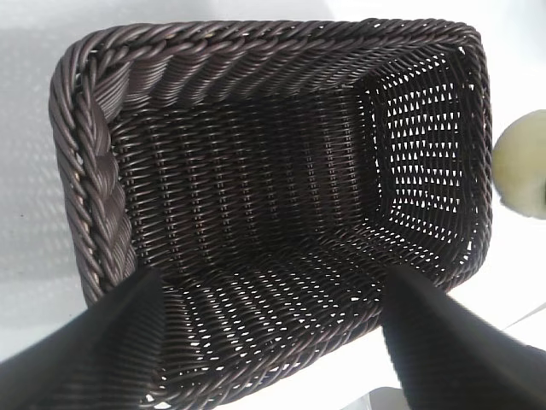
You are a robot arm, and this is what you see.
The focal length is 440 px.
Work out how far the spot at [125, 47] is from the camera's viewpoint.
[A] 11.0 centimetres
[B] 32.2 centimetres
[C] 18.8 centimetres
[C] 18.8 centimetres
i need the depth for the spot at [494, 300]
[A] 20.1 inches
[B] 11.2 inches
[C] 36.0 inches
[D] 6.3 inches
[A] 20.1 inches
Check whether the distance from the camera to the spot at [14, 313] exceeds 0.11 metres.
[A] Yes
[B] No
[A] Yes
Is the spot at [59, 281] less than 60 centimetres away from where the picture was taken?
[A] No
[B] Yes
[B] Yes
